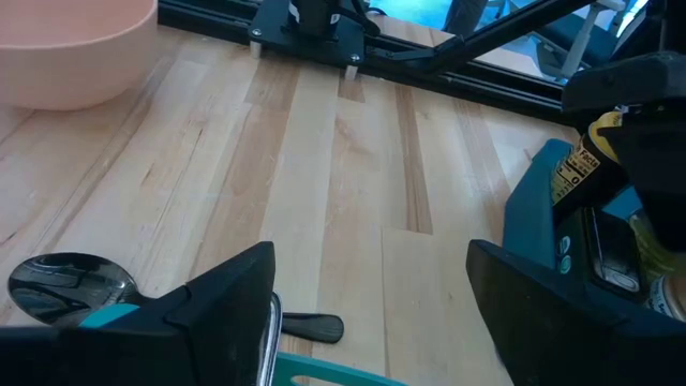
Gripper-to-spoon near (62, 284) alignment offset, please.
left: 15.0 cm, down: 4.4 cm
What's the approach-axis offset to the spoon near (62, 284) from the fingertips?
4.8 cm
